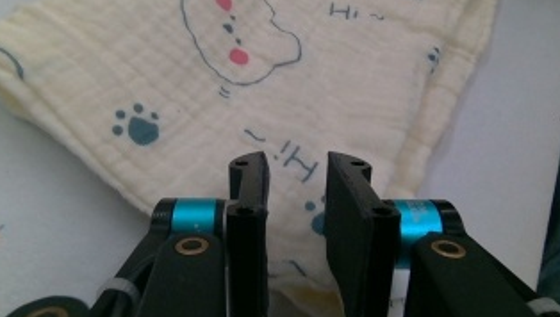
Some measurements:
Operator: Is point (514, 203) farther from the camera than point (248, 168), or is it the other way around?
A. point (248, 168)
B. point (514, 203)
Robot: B
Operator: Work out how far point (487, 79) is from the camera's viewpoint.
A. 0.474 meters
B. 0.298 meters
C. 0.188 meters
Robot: C
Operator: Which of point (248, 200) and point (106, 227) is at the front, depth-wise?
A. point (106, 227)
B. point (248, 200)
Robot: B
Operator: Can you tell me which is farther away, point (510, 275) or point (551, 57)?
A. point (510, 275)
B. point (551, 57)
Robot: B
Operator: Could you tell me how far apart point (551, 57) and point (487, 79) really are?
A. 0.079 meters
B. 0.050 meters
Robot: B
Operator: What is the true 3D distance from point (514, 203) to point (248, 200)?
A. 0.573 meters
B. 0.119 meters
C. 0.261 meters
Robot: B
